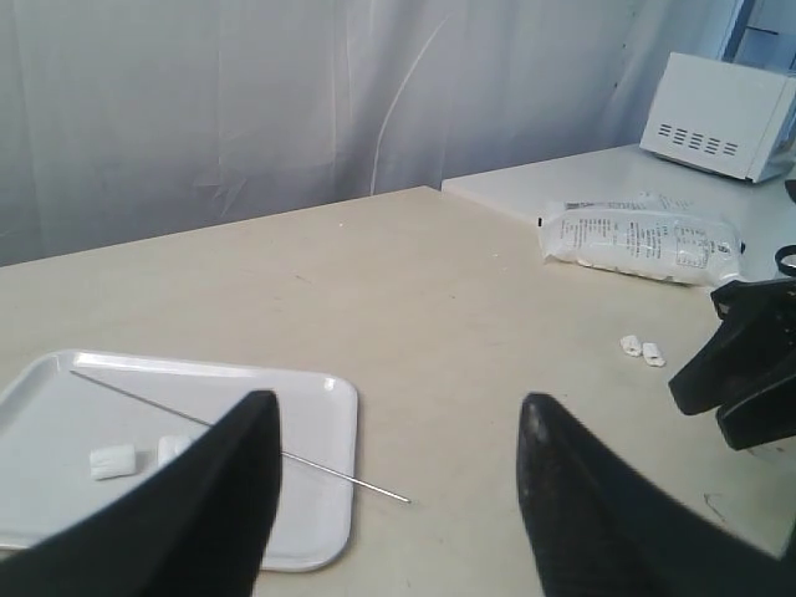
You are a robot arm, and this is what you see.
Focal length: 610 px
Q: How much does the wrist need to advance for the fingertips to be even with the skewer located at (x=92, y=379)? Measure in millimeters.
A: approx. 330 millimeters
Q: Can you confirm the skewer located at (x=92, y=379) lies to the right of the end effector?
A: no
Q: Would you say the tray located at (x=59, y=416) is less than 200 millimeters from the gripper's fingertips?
A: no
